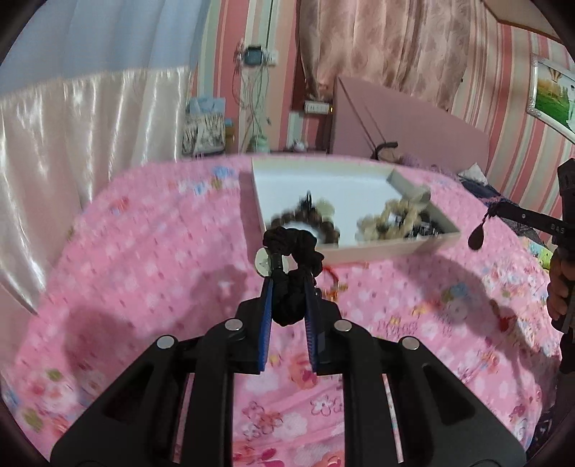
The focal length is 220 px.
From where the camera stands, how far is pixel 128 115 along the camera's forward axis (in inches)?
15.04

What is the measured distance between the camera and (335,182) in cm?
42.6

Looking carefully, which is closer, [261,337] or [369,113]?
[261,337]

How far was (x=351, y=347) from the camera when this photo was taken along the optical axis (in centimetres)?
6.5

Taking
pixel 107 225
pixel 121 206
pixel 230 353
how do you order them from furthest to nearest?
1. pixel 121 206
2. pixel 107 225
3. pixel 230 353

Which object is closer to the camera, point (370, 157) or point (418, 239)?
point (418, 239)

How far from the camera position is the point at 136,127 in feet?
1.445

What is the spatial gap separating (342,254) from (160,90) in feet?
2.124

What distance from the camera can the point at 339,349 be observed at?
0.225 feet

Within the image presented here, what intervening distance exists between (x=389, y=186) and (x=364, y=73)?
1.086 metres

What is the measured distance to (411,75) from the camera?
1059 millimetres

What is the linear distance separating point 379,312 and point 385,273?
62 mm

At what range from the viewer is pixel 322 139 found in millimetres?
1291

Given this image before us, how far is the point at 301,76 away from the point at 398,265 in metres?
1.185

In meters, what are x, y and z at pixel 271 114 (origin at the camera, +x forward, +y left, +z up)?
(1.139, 0.088, 0.656)

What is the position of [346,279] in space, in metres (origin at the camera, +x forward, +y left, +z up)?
(0.240, -0.067, -0.056)

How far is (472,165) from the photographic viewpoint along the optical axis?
1519 mm

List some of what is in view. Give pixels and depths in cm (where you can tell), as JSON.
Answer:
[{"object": "pink floral bedspread", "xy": [151, 252], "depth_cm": 22.4}, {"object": "dark teardrop pendant", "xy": [476, 237]}, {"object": "black braided cord", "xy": [293, 273]}]
